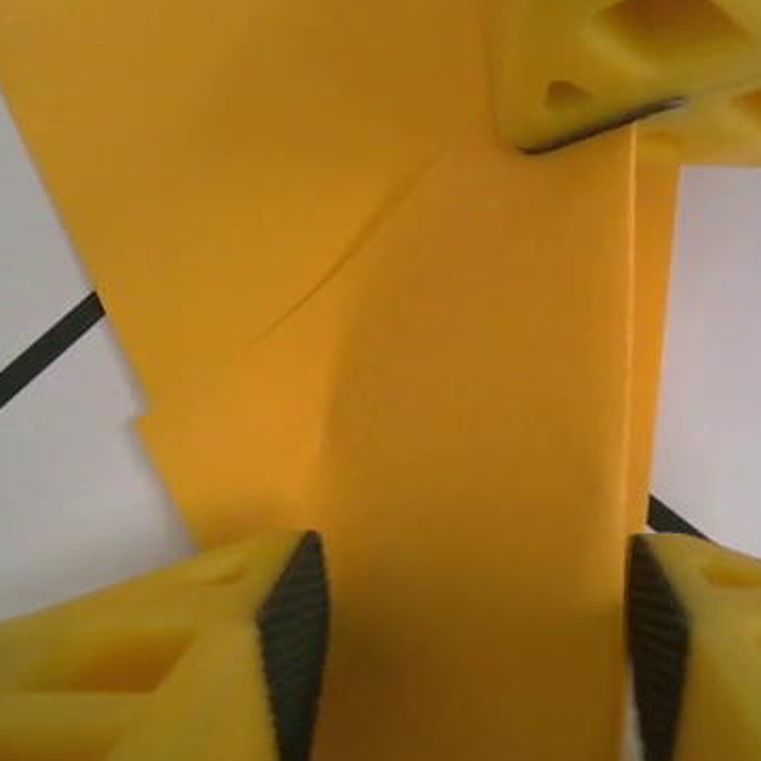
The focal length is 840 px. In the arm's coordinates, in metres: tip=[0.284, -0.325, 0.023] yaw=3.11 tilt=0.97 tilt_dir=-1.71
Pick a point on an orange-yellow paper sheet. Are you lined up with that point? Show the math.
Orange-yellow paper sheet: pixel (391, 321)
Spot straight below the gripper: (471, 576)
Offset right in the picture ≈ -0.011 m
Offset up in the picture ≈ 0.032 m
Picture right, in the arm's axes = (cos(yaw), sin(yaw)) = (cos(3.11), sin(3.11)) = (-1.000, 0.032)
Picture up, in the arm's axes = (-sin(yaw), cos(yaw)) = (-0.032, -1.000)
Move = offset right * picture right + offset up * picture up = -0.011 * (-1.000, 0.032) + 0.032 * (-0.032, -1.000) = (0.010, -0.032) m
Goal = tip + move = (0.284, -0.325) + (0.010, -0.032) = (0.294, -0.357) m
Distance to move = sqrt(0.010^2 + (-0.032)^2) = 0.034 m
Lined up (within 0.02 m)? 0.034 >= 0.02, so no
